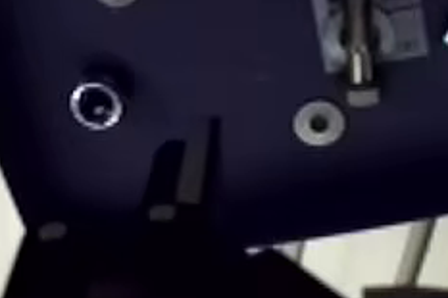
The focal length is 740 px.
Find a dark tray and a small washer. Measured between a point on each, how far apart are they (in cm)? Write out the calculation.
Dark tray: at (443, 150), depth ≈ 26.2 cm
Small washer: at (318, 122), depth ≈ 26.0 cm
Offset across the image ≈ 4.8 cm
Depth offset = 26.2 − 26.0 = 0.2 cm
Distance = √(offset across the image² + depth offset²) = √(4.8² + 0.2²) = 4.8 cm
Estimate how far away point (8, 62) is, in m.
0.252
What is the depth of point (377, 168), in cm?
26.6
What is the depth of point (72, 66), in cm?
25.6
